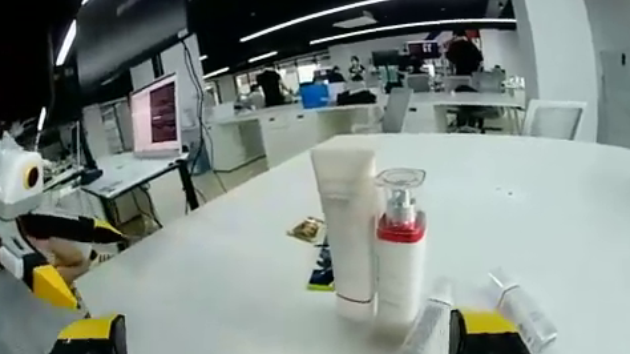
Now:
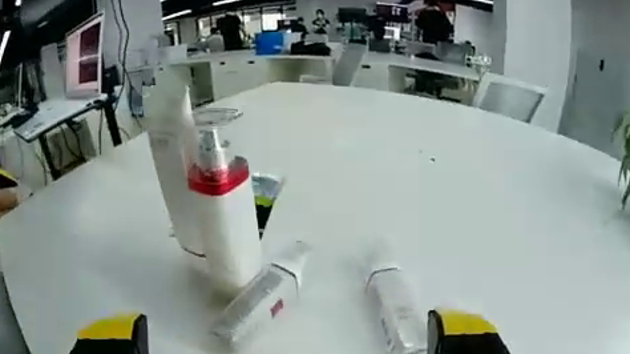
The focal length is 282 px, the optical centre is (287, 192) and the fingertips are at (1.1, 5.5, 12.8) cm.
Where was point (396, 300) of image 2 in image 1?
[528, 308]
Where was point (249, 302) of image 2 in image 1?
[425, 332]
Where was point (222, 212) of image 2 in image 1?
[412, 257]
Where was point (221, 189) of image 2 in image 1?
[412, 238]
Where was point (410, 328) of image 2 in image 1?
[542, 326]
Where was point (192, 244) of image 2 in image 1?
[356, 291]
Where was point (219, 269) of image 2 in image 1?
[394, 310]
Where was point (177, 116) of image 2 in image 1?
[360, 177]
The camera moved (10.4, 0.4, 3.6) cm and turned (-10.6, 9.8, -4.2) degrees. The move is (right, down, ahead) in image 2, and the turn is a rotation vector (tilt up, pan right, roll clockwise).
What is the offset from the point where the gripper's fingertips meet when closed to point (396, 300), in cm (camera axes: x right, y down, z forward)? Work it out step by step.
In image 1: (528, 308)
Lens distortion: too large to triangulate
Estimated depth ≈ 20.0 cm
Right of the camera ≈ 8.7 cm
Down from the camera ≈ 8.6 cm
From the fingertips = (right, down, depth) − fingertips = (8.7, 8.6, 20.0) − (1.1, 5.5, 12.8) = (7.6, 3.1, 7.2) cm
If I closed now, would that point be between the fingertips? no
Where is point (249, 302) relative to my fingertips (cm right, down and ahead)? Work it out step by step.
In image 1: (425, 332)
Lens distortion: too large to triangulate
Estimated depth ≈ 20.9 cm
Right of the camera ≈ -3.0 cm
Down from the camera ≈ 8.7 cm
From the fingertips = (right, down, depth) − fingertips = (-3.0, 8.7, 20.9) − (1.1, 5.5, 12.8) = (-4.1, 3.2, 8.1) cm
If I closed now, would that point be between the fingertips? no
